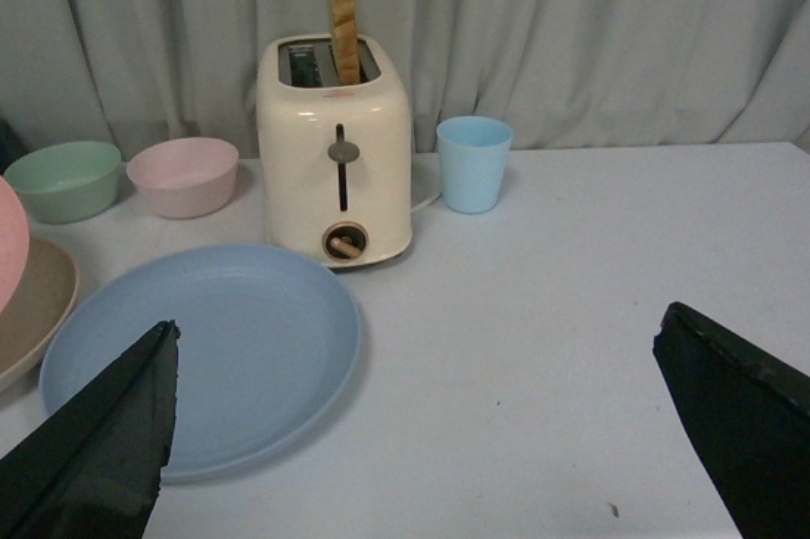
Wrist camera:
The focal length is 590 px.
width of the pink bowl in scene (inches) ... 4.4
farther from camera (the blue plate vs the pink bowl) ... pink bowl
